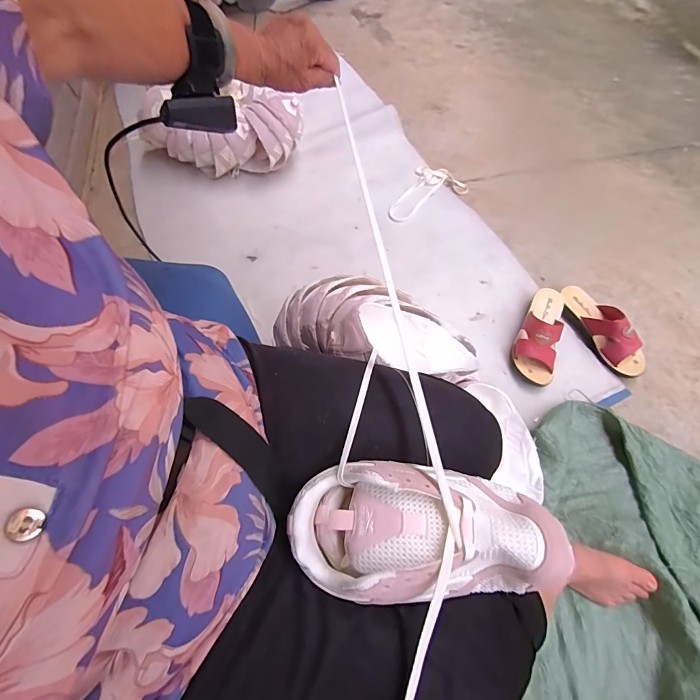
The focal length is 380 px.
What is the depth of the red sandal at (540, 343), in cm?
79.2
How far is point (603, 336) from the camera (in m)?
0.769
